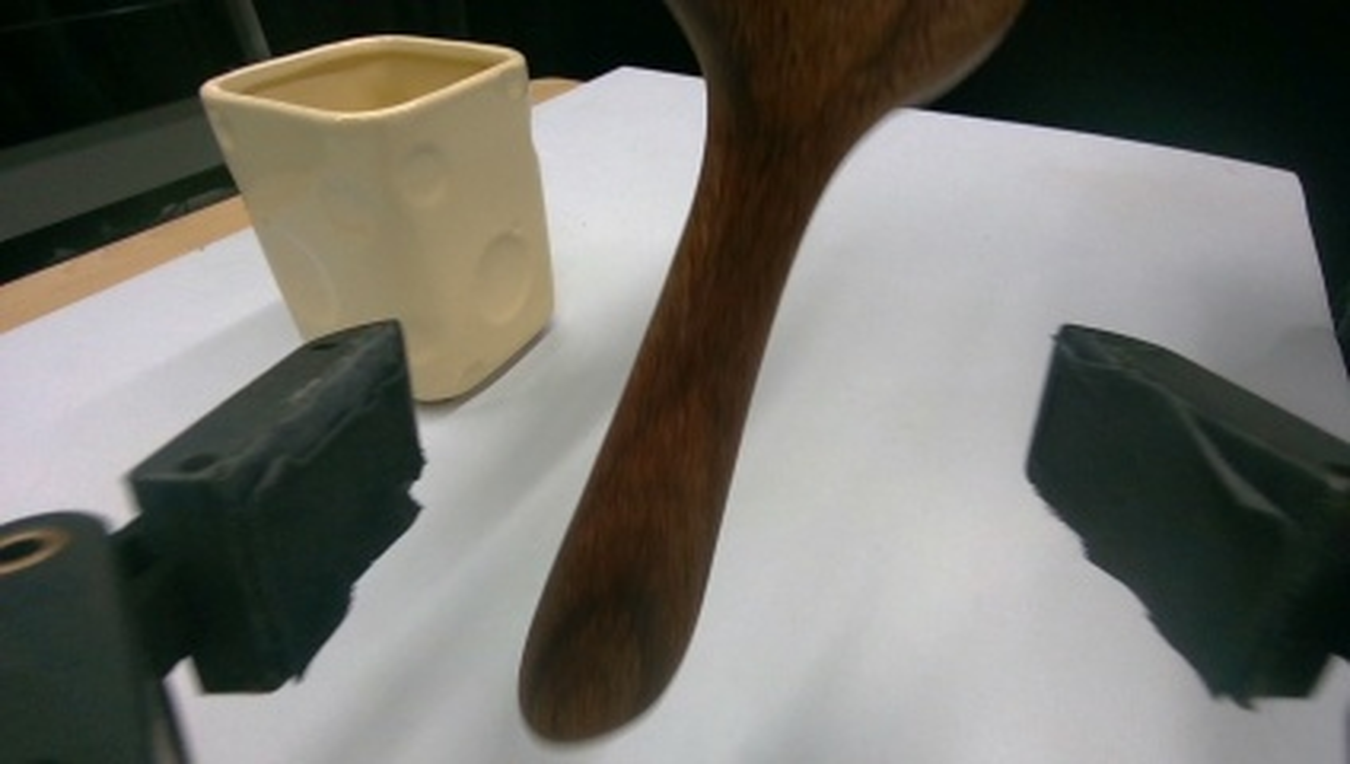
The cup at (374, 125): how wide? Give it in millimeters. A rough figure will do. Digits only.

97

